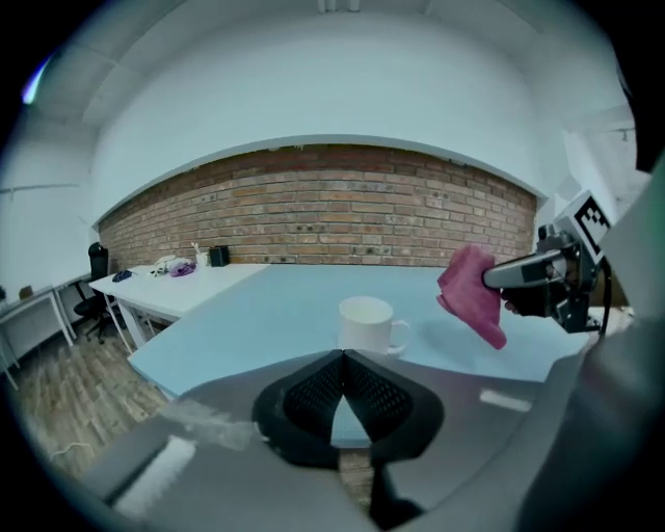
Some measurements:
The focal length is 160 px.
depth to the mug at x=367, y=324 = 0.193 metres
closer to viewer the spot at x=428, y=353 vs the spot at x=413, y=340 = The spot at x=428, y=353
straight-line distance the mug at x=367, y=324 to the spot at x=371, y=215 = 0.715 metres
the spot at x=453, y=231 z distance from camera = 0.783 metres
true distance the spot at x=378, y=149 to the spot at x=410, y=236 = 0.508 metres
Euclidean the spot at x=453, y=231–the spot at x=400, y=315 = 0.764 metres
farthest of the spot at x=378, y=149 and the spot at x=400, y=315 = The spot at x=378, y=149
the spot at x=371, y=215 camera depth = 0.794 metres
